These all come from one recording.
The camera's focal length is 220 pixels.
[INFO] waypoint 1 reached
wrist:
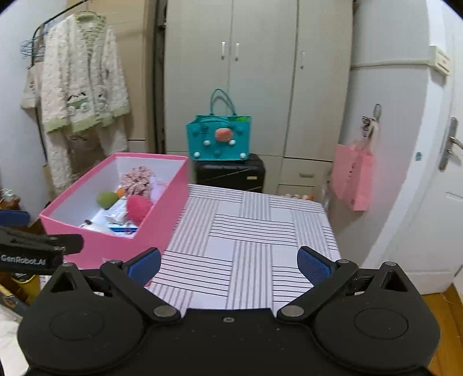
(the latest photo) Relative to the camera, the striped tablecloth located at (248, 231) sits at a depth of 0.436 m.
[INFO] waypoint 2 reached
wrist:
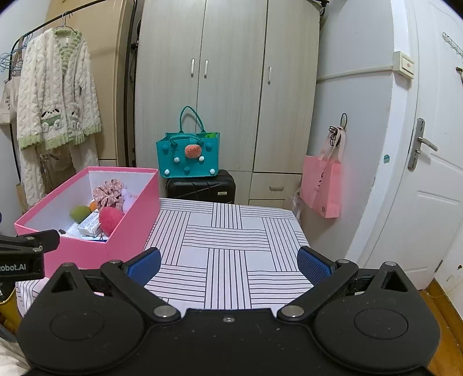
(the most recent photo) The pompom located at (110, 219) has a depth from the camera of 0.362 m.
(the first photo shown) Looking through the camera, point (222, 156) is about 1.018 m away.
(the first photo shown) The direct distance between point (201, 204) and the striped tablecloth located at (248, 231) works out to 0.139 m.
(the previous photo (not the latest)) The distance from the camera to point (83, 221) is 0.381 m.
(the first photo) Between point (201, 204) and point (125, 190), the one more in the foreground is point (125, 190).
